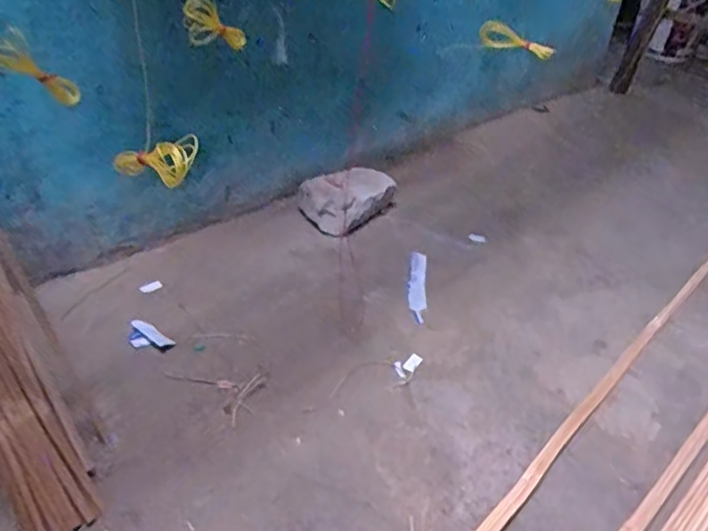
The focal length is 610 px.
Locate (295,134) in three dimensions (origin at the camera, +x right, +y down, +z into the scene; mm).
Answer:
(-121, -272, 1263)

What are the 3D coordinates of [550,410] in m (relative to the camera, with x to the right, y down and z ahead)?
(0.305, 0.224, 0.935)

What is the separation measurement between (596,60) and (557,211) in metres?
0.858

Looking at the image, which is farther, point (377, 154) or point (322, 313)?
point (377, 154)

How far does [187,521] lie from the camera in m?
0.742

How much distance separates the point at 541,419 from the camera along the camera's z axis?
0.918 m

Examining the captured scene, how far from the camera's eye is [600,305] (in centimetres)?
117.1

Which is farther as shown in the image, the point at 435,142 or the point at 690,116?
the point at 690,116

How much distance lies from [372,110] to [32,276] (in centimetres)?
74.8

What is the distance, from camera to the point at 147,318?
100.8 cm

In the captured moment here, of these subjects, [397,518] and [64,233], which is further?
[64,233]

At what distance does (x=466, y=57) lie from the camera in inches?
59.28

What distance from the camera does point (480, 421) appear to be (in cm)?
90.1

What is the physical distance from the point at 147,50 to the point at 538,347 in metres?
0.801

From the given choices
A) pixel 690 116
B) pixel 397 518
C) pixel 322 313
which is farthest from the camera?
pixel 690 116

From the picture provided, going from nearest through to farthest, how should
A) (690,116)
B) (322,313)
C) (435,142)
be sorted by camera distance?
1. (322,313)
2. (435,142)
3. (690,116)

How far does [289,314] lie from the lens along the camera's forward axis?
108.2cm

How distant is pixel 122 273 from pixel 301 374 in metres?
0.397

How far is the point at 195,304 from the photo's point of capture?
3.485 feet

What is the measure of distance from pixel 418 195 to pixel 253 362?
2.012 feet

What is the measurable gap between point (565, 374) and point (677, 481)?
0.236m

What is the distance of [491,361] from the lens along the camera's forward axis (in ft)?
3.325

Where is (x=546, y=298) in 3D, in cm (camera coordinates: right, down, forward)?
(37.8, 6.4, 118.6)
